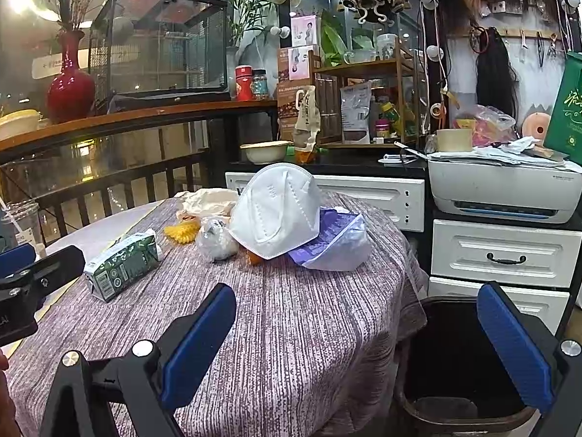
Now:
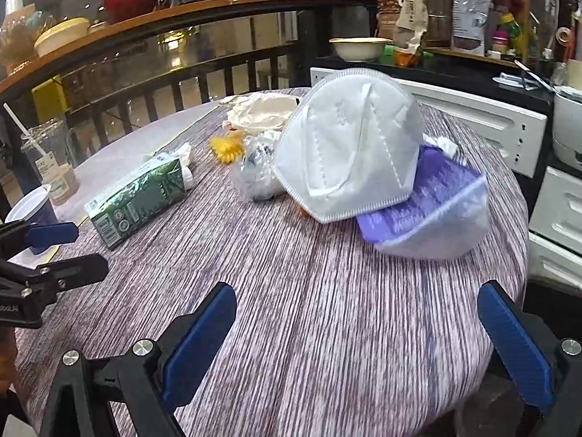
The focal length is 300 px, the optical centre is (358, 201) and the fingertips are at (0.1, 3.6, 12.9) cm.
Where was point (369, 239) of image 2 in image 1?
[298, 262]
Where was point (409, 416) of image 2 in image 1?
[345, 340]
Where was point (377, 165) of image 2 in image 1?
[296, 218]
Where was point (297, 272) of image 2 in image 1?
[256, 292]
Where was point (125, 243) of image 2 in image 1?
[118, 296]
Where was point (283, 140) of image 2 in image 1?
[235, 212]
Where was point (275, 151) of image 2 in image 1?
[229, 222]
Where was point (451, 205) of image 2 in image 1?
[342, 234]
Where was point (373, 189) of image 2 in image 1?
[296, 233]
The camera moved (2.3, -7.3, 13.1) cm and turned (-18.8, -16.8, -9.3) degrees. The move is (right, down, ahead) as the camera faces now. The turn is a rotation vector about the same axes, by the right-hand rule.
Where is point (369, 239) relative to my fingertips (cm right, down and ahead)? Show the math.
In image 1: (298, 262)
Lens distortion: small
Corrected for the turn = (298, 262) rotated by (18.8, 16.8, 9.3) degrees = (387, 159)
Shift in y = 159 - 239 = -80 px
Pixels from centre = 159 - 201 = -42 px
Depth = (focal length * move down - pixels from centre * move ahead) / shift = (300 * (-7.3) - (-42) * 13.1) / (-80) = (-2190 - (-550.2)) / (-80) = -1639.8 / (-80) = 20.5 cm
Right of the camera = (x - centre x) * depth / focal length = (369 - 358) * 20.5 / 300 = 0.8 cm
Down from the camera = (y - centre y) * depth / focal length = (239 - 201) * 20.5 / 300 = 2.6 cm
From the fingertips = (right, down, depth) - fingertips = (0.8, 2.6, 20.5) - (0.1, 3.6, 12.9) = (0.7, -1.0, 7.6) cm
Would the fingertips close on that exact spot? no
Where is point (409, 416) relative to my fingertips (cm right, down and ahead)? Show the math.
In image 1: (345, 340)
Lens distortion: too large to triangulate
Depth by eye ≈ 12.6 cm
Right of the camera ≈ 2.7 cm
Down from the camera ≈ 11.2 cm
From the fingertips = (right, down, depth) - fingertips = (2.7, 11.2, 12.6) - (0.1, 3.6, 12.9) = (2.6, 7.6, -0.3) cm
Would the fingertips close on that exact spot? no
